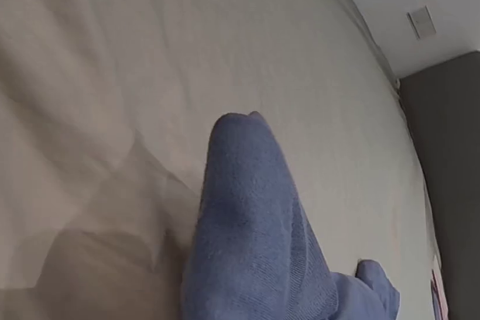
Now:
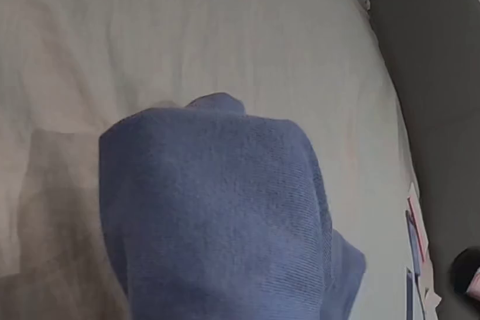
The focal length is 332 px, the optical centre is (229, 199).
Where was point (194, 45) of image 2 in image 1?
[315, 174]
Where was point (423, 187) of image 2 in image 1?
[445, 260]
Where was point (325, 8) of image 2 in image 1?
[372, 107]
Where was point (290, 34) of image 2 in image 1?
[356, 144]
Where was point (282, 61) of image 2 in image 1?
[354, 172]
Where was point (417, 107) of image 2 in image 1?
[441, 184]
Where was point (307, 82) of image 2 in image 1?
[368, 185]
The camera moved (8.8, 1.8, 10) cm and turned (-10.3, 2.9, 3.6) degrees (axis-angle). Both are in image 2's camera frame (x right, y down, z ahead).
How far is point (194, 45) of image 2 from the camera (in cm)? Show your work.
Same point in image 1: (315, 174)
Lens distortion: too large to triangulate
Depth ~ 20.8 cm
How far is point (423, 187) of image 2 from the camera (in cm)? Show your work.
Same point in image 1: (445, 260)
Lens distortion: too large to triangulate
Depth ~ 101.7 cm
